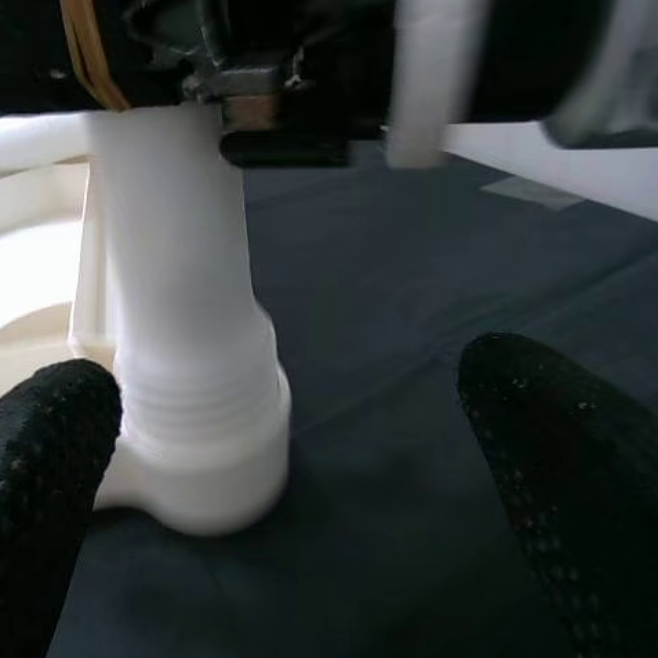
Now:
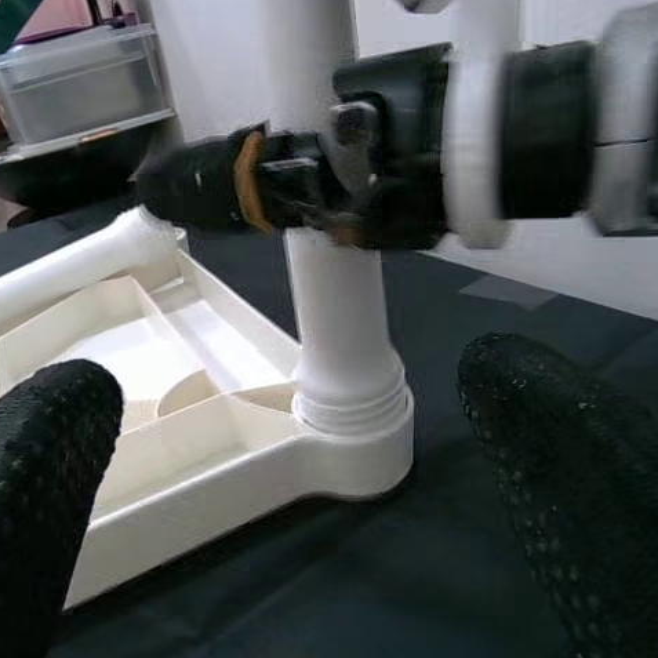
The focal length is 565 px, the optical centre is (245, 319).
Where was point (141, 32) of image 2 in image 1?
out of view
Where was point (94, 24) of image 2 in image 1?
out of view
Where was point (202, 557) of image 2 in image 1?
hidden
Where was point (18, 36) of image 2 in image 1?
out of view
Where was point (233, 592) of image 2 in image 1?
hidden
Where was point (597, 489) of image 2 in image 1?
on the gripper
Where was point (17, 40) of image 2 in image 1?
out of view
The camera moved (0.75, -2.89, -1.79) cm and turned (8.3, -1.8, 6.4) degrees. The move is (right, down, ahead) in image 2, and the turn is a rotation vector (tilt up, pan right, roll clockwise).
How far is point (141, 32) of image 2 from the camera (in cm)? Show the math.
In image 1: out of view, so can't triangulate
Depth by eye ~ 82.8 cm
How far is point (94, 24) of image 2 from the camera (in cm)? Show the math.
In image 1: out of view, so can't triangulate
Depth by eye ~ 86.0 cm
